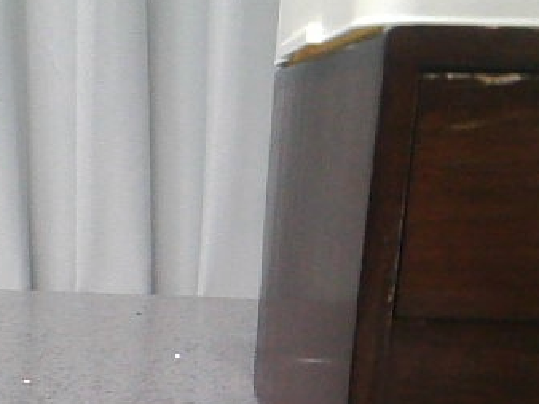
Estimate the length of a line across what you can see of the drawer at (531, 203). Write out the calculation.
True size ≈ 7.9 cm
Endpoints: (530, 319), (534, 74)
Apparent size = √((534 − 530)² + (319 − 74)²) = 245 px
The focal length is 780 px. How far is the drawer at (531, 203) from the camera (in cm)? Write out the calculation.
Depth = focal length × true size ÷ apparent size = 780 × 7.9 ÷ 245 = 25.2 cm
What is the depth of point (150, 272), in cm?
79.1
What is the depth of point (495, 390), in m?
0.273
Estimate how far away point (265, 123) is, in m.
0.743
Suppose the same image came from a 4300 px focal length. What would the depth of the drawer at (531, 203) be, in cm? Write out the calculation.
Depth = focal length × true size ÷ apparent size = 4300 × 7.9 ÷ 245 = 138.7 cm
